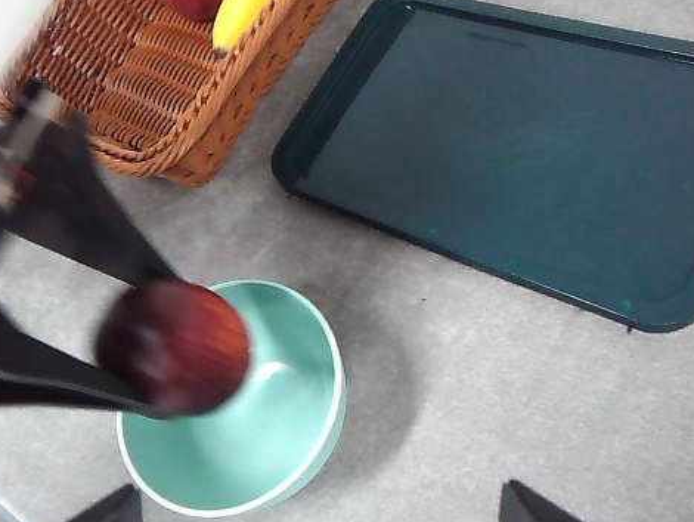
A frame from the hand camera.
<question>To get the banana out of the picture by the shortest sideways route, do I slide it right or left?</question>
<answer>left</answer>
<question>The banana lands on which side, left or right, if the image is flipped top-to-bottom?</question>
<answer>left</answer>
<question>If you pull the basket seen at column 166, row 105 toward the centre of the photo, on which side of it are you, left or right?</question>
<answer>right</answer>
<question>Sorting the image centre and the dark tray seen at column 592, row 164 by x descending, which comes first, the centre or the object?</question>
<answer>the object</answer>
